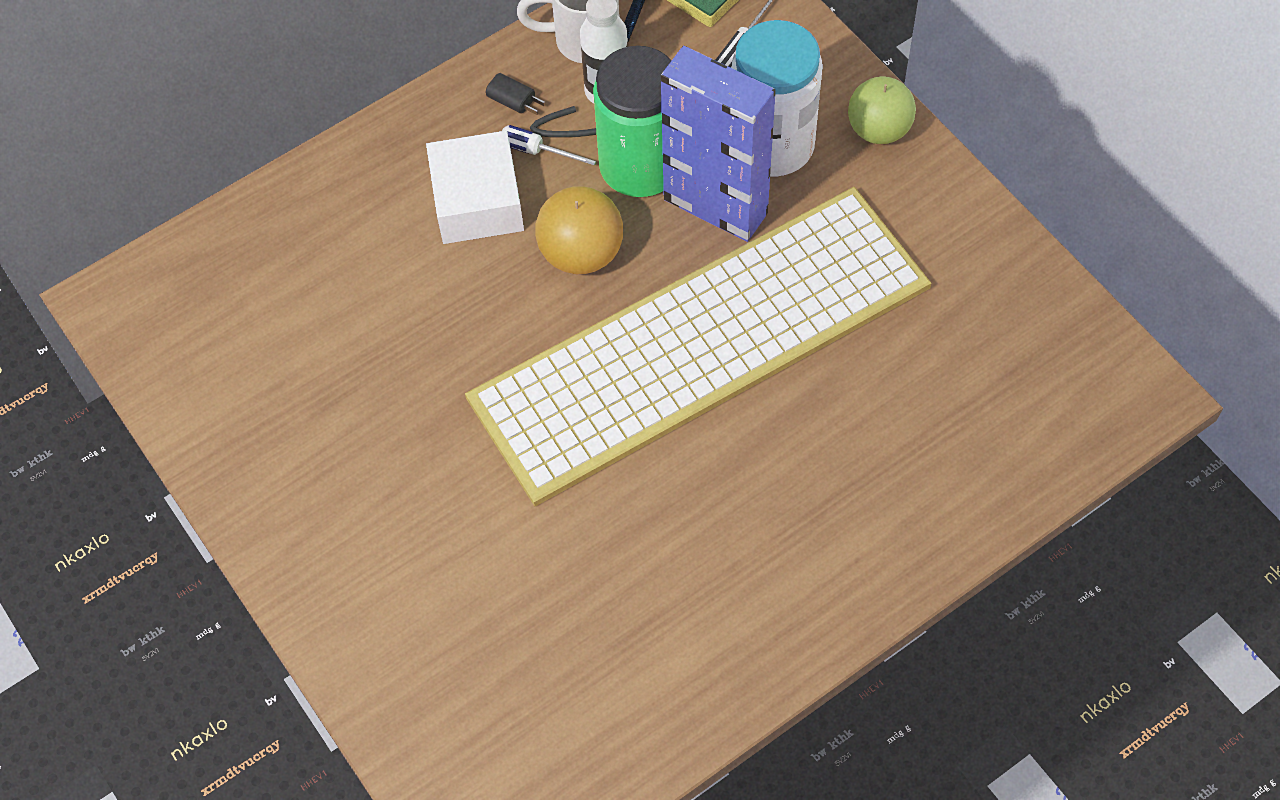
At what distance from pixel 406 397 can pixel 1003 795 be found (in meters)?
0.967

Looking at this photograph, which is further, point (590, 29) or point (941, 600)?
point (590, 29)

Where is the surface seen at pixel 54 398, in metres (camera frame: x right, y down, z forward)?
(-0.800, -0.002, 2.545)

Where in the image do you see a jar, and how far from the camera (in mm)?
(793, 82), 1714 mm

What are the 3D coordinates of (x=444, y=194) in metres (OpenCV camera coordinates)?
(-0.187, -0.197, 1.784)

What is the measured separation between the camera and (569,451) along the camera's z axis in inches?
66.50

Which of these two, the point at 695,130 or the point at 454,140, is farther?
the point at 454,140

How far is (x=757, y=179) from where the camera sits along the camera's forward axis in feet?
5.683

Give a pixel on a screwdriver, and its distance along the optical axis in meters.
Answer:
[535,143], 1.845 meters

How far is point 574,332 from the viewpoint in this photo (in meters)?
1.766

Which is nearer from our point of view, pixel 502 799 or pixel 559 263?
pixel 502 799

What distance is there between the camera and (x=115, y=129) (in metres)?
2.167

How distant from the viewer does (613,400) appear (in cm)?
171.2

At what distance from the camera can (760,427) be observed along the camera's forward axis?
5.625 ft

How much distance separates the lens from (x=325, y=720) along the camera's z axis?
159.5cm

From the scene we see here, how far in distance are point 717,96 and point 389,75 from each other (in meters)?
0.871

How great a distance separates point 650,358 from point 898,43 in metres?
1.227

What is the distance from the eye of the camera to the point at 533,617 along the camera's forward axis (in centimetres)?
163.4

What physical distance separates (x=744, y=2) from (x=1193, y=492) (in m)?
0.953
